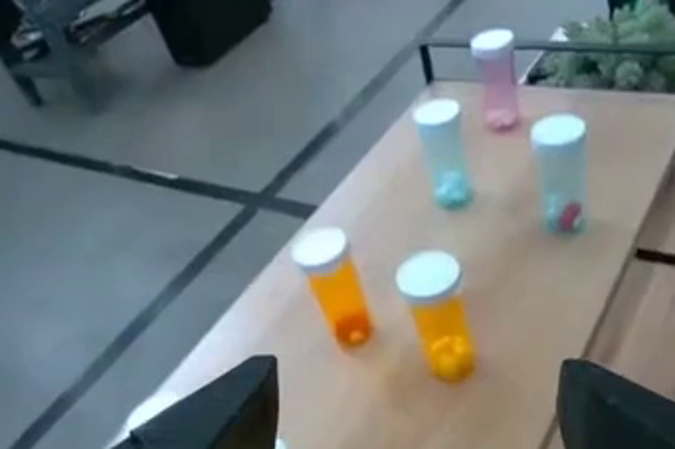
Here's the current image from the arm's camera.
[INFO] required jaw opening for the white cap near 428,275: 3 cm
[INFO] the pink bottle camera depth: 40 cm
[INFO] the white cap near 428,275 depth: 27 cm
